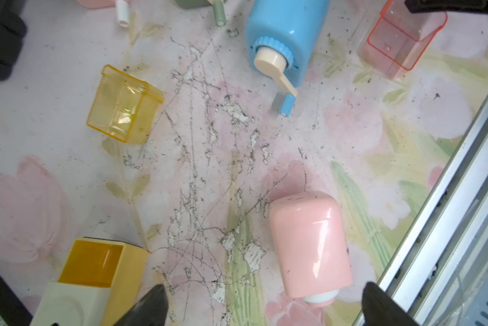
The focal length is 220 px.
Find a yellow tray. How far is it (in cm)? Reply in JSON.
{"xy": [123, 105], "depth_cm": 24.1}
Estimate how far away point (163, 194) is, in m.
0.24
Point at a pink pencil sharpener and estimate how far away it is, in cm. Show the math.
Pixel: (309, 242)
Endpoints: (277, 257), (346, 241)
Apparent size = √((346 − 277)² + (257 − 241)²) = 71 px
Physical size ≈ 5.1 cm
Depth = focal length × physical size ÷ apparent size = 220 × 5.1 ÷ 71 = 15.8 cm
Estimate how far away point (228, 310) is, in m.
0.24
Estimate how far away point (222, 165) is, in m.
0.24
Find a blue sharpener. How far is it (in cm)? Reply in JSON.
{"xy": [289, 24], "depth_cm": 15.4}
